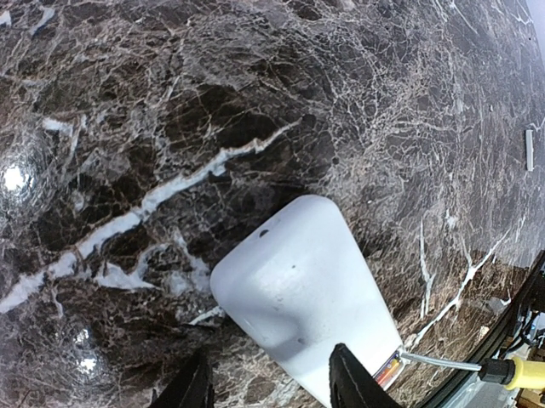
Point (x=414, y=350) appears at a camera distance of 6.7 inches.
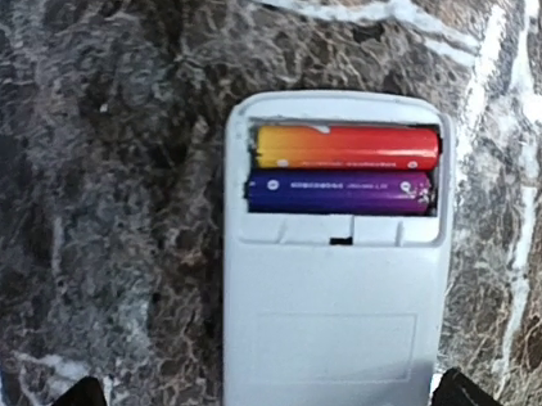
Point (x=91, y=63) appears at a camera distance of 4.4 inches.
